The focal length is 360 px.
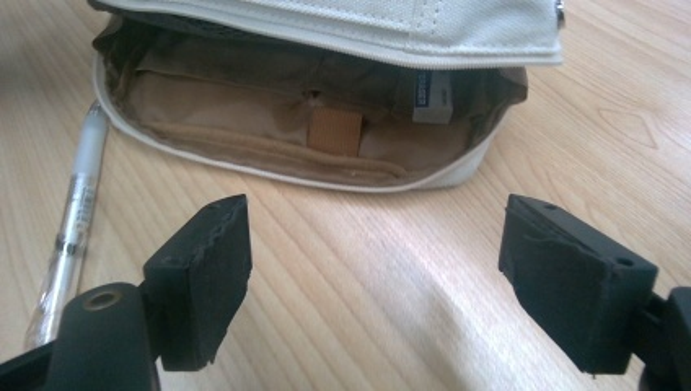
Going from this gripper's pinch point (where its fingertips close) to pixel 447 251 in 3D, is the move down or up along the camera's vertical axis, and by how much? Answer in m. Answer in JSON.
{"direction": "down", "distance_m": 0.018}

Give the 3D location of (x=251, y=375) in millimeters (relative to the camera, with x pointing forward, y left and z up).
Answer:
(139, 37, -71)

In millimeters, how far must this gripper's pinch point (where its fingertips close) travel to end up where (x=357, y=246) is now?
50

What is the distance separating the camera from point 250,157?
0.18 metres

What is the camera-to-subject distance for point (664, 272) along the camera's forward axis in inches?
5.67

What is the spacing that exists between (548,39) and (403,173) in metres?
0.07

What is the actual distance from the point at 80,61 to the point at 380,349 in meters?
0.26

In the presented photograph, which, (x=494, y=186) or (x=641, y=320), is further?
(x=494, y=186)

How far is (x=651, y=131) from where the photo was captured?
6.83 inches

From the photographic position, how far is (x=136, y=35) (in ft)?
0.66

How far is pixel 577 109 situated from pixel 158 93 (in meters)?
0.22

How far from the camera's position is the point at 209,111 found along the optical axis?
0.19m

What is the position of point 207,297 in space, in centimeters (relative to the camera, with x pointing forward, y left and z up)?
(7.0, 2.7, -2.0)

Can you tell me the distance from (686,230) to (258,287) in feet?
0.61

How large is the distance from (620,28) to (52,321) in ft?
1.07

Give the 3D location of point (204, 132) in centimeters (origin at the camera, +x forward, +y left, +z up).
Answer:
(18.1, 7.2, 3.2)

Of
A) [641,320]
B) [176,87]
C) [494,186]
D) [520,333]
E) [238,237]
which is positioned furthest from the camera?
[176,87]

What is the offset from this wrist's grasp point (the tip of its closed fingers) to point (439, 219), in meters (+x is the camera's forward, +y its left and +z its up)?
(0.049, -0.034, -0.004)

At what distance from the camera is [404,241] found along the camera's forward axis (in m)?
0.16

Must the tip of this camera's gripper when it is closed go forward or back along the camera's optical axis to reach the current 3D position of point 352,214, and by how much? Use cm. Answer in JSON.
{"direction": "forward", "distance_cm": 5.4}

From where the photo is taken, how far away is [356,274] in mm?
153

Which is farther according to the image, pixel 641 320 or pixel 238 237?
pixel 238 237

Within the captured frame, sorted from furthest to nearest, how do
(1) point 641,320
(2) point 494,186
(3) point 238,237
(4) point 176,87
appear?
(4) point 176,87
(2) point 494,186
(3) point 238,237
(1) point 641,320

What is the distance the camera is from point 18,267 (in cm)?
16.7

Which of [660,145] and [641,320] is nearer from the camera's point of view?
[641,320]

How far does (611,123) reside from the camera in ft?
0.58

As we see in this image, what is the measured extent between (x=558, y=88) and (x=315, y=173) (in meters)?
0.14
